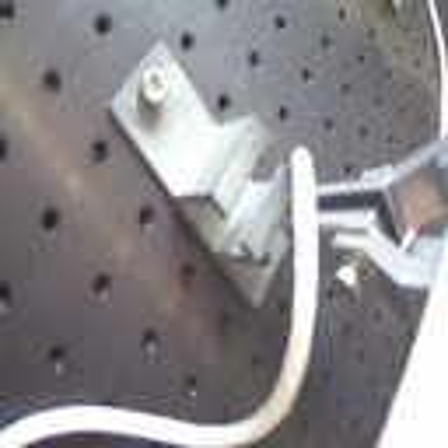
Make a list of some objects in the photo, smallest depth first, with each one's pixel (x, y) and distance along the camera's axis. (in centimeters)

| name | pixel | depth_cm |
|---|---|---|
| white cable | [33, 428] | 10.0 |
| silver metal bracket | [204, 166] | 12.8 |

